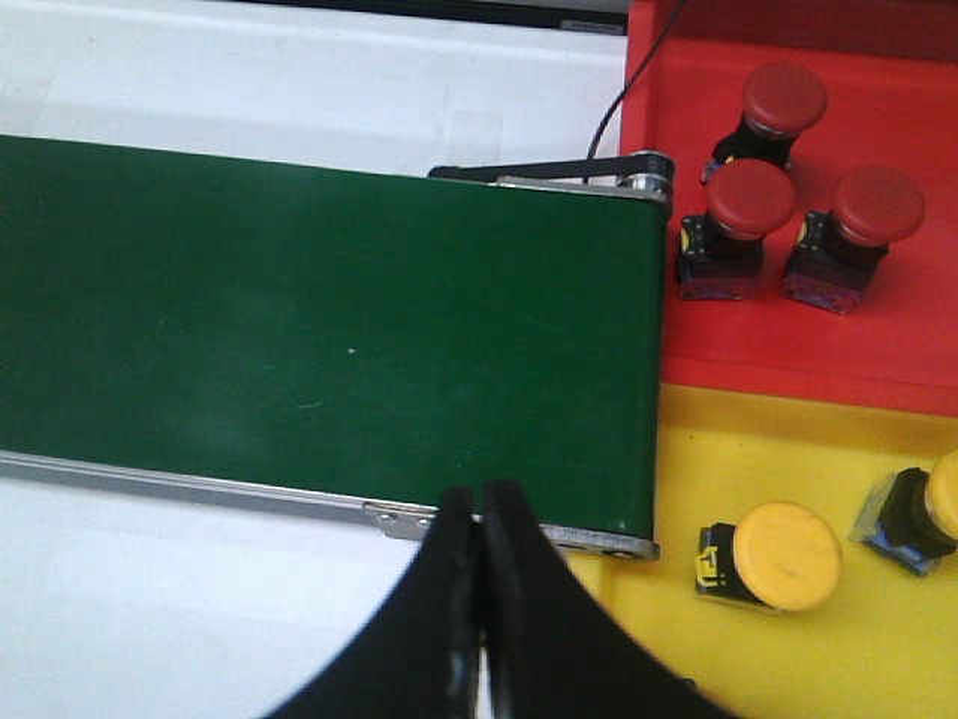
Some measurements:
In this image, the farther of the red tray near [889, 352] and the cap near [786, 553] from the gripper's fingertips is the red tray.
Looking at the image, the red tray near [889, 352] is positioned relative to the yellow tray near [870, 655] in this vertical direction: up.
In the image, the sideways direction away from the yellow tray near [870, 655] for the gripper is left.
